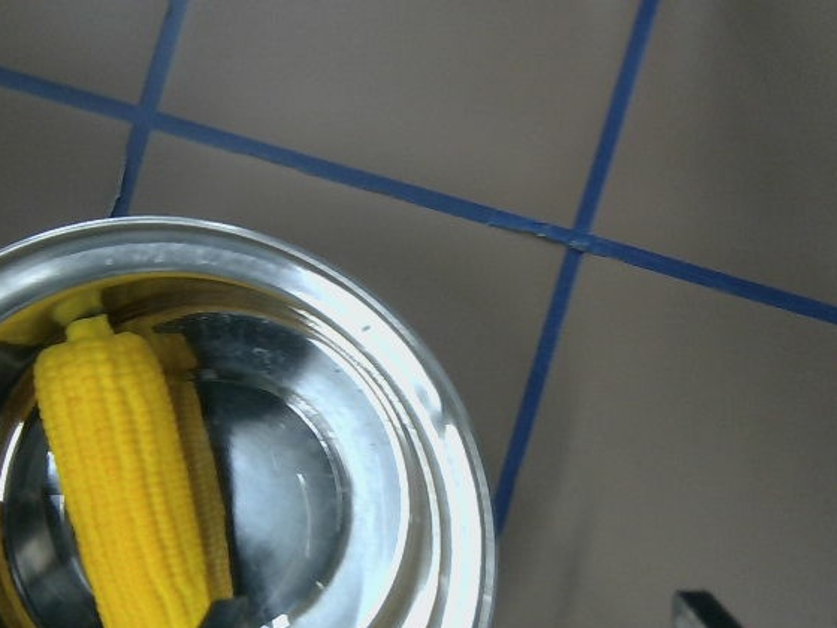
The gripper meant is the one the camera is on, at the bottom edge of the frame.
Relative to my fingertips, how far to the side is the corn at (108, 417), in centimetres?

left 13.9

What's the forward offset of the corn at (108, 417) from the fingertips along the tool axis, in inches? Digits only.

5.3

